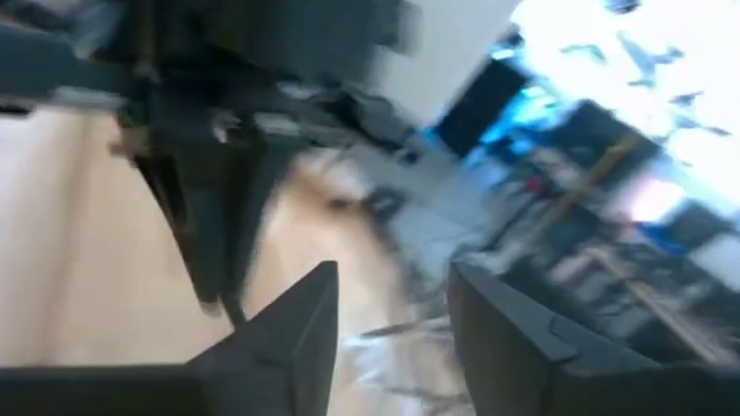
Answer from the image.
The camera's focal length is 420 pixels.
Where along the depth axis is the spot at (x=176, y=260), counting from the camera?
34.0 cm.

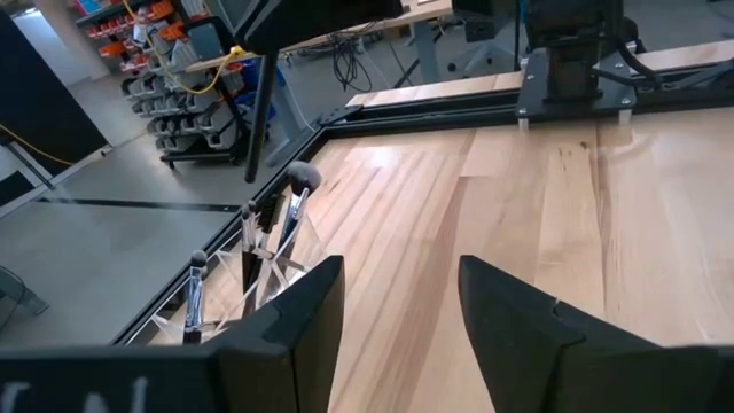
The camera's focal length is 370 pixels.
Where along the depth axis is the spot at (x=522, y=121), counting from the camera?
45.3 cm.

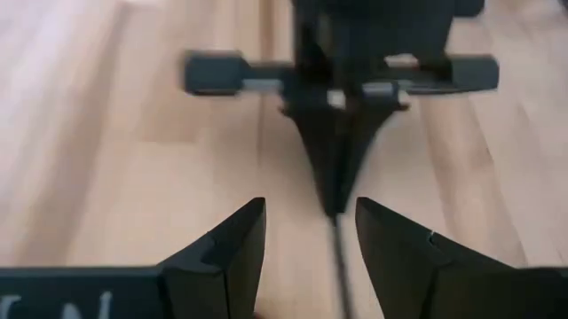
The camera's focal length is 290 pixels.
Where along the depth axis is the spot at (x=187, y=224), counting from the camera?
18.7 cm.

